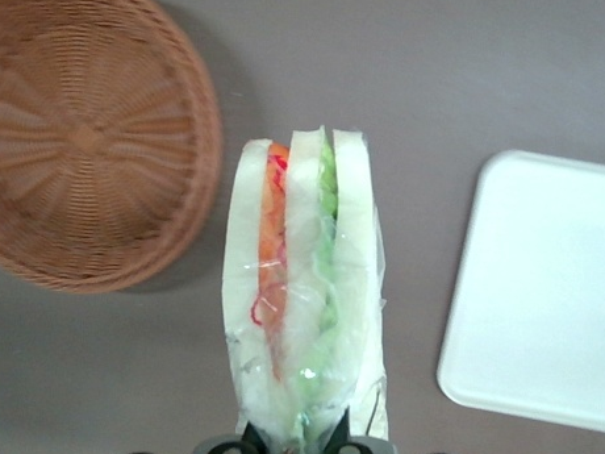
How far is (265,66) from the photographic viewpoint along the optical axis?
50.3cm

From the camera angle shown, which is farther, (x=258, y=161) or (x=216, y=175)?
(x=216, y=175)

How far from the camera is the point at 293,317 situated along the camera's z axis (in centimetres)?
13.2

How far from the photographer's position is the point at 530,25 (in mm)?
460

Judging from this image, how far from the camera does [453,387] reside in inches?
20.45

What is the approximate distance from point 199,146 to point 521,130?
30.2 cm

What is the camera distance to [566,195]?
18.67 inches

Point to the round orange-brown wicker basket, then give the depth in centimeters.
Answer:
(62, 123), 53.0 centimeters

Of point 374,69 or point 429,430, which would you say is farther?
point 429,430

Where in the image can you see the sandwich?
(303, 280)

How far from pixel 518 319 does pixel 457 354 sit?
0.073 meters

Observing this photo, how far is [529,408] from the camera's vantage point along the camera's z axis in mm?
511

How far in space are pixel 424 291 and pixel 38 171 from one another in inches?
16.21

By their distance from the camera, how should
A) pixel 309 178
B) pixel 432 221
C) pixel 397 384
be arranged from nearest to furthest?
pixel 309 178 < pixel 432 221 < pixel 397 384

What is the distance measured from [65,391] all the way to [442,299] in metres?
0.438

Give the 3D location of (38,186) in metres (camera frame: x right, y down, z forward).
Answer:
(-0.268, -0.041, 0.546)

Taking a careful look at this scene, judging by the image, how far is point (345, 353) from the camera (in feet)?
0.422

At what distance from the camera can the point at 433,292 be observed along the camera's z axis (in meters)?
0.513

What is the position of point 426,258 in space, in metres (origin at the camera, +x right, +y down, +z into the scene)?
(0.127, 0.032, 0.509)
